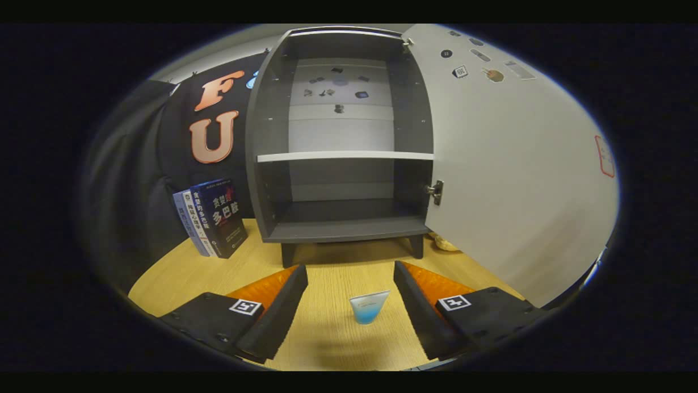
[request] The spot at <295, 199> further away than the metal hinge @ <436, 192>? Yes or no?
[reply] yes
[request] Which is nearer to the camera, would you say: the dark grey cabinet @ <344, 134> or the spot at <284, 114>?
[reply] The closer one is the spot at <284, 114>.
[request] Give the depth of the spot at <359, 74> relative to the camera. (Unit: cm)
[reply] About 56.3 centimetres.
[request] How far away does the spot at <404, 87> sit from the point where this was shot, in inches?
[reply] Depth: 18.7 inches.
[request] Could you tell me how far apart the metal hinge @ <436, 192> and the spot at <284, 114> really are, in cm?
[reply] approx 49.2 centimetres
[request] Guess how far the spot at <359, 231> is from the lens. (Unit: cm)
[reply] 42.6 centimetres.
